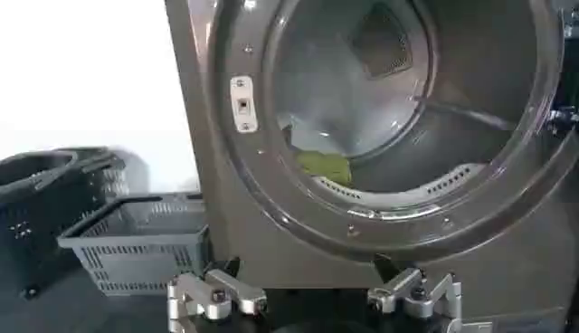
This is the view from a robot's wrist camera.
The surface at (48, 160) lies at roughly 654 mm from the camera.
